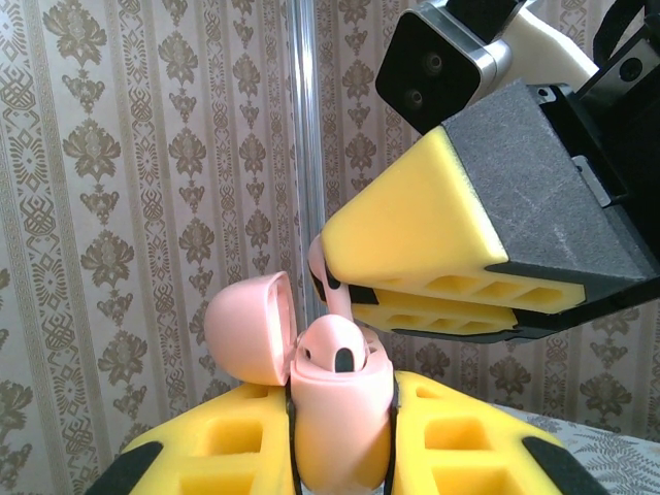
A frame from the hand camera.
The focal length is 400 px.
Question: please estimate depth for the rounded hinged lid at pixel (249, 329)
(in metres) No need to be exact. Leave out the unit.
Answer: 0.07

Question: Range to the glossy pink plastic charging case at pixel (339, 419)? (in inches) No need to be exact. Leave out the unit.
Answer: 3

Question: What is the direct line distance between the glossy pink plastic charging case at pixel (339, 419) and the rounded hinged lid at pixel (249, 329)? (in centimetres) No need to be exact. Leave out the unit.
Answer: 2

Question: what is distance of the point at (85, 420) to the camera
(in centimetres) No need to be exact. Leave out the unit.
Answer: 50

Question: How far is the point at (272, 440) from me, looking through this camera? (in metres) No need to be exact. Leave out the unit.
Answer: 0.07

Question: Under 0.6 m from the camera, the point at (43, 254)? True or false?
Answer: True.

